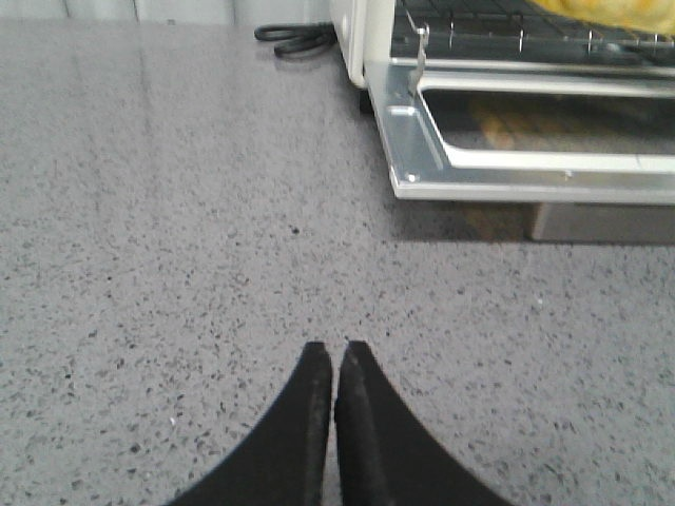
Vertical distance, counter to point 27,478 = 0.0 centimetres
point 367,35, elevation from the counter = 6.1 centimetres
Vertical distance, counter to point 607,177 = 3.7 centimetres
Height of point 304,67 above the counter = 0.0 centimetres
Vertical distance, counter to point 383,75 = 4.2 centimetres
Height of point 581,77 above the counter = 4.2 centimetres
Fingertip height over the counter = 5.8 centimetres
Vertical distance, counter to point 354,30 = 6.3 centimetres
